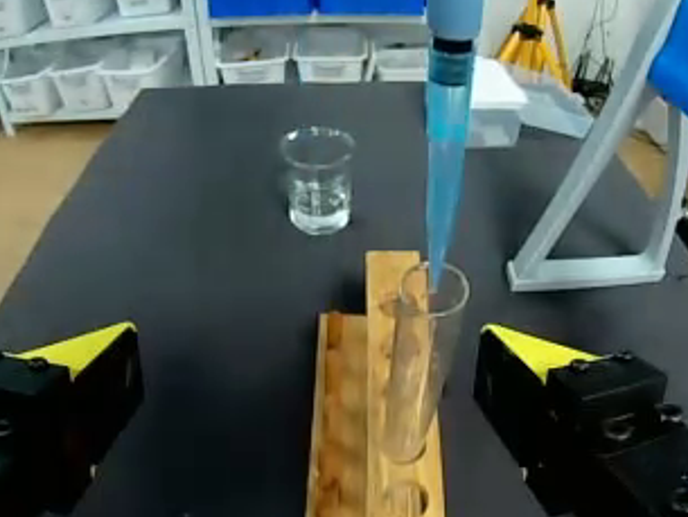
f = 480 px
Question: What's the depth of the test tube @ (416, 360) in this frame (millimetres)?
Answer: 160

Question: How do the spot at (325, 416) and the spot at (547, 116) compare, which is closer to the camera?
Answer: spot at (325, 416)

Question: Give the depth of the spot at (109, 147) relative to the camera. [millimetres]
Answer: 559

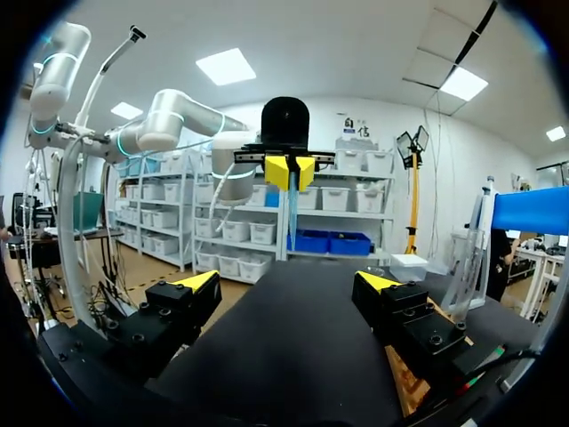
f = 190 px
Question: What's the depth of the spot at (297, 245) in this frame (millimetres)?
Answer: 1852

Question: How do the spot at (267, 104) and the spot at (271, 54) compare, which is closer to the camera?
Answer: spot at (267, 104)

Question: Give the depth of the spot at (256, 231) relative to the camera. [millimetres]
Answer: 2055

